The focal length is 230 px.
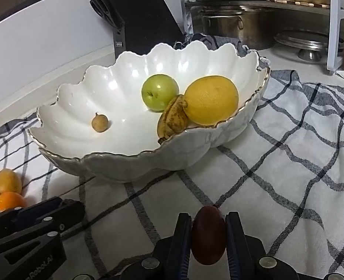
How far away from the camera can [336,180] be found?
0.163 m

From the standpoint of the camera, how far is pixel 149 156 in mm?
155

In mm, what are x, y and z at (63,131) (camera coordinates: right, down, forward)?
(-144, -14, 275)

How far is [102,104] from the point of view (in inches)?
13.57

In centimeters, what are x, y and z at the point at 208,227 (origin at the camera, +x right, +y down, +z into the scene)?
(1.7, 4.3, 10.4)

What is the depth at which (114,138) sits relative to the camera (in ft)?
0.921

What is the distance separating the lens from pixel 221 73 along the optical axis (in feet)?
1.028

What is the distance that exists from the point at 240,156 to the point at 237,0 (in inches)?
15.21

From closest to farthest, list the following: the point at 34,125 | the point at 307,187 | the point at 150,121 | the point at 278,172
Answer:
the point at 307,187 < the point at 278,172 < the point at 150,121 < the point at 34,125

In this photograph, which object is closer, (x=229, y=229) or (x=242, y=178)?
(x=229, y=229)

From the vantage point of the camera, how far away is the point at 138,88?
36.3 centimetres

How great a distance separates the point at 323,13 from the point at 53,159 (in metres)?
0.433

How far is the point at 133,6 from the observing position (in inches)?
16.69

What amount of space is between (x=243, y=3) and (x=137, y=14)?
22.2cm

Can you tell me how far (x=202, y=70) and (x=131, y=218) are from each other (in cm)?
24.3

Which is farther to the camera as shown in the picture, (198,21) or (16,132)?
(198,21)

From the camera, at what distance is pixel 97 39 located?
530 millimetres

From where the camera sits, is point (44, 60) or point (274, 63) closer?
point (274, 63)

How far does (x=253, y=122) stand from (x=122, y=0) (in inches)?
14.59

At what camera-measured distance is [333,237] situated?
0.406ft

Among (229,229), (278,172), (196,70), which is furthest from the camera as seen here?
(196,70)

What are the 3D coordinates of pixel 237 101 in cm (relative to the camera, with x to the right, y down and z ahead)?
(6.7, -4.2, 23.0)

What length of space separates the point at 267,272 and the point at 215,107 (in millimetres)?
178
